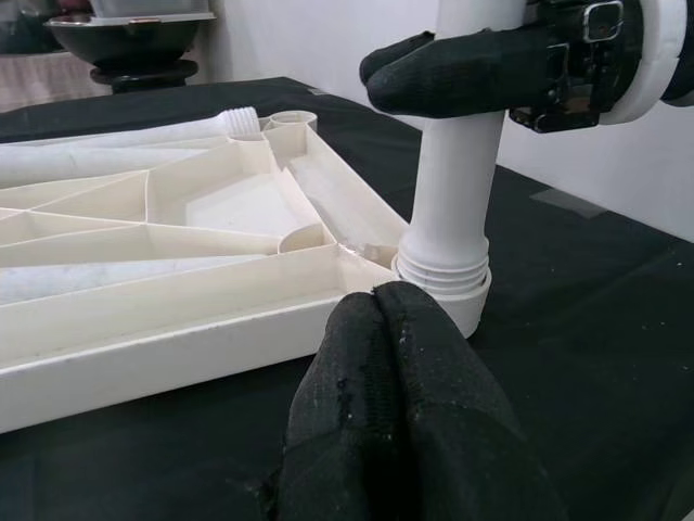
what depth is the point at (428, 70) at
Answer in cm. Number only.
14.7
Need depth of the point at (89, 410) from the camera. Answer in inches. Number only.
8.5
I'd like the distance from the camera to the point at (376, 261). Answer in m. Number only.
0.274
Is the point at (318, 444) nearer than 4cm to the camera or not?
No
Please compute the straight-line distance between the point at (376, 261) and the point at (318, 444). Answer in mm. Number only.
216
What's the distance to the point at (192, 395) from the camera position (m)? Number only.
0.226
